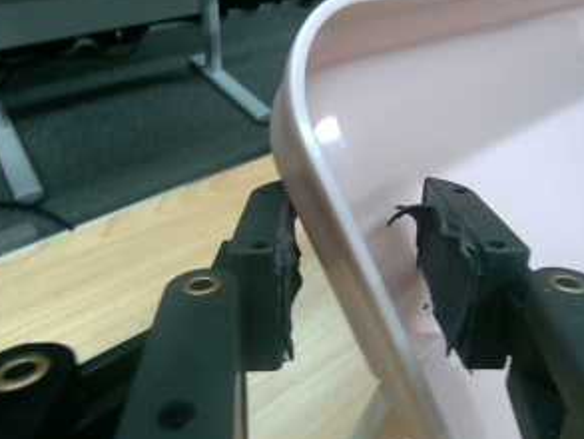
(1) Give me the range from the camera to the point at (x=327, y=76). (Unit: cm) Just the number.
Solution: 14.0
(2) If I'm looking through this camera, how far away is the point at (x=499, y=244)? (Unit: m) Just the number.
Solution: 0.081
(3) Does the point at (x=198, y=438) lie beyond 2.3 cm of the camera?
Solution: yes
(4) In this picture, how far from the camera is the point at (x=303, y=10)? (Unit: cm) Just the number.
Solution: 237.2
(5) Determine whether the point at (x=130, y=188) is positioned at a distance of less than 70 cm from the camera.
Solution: no
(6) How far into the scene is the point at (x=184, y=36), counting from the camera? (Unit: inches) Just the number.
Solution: 80.0
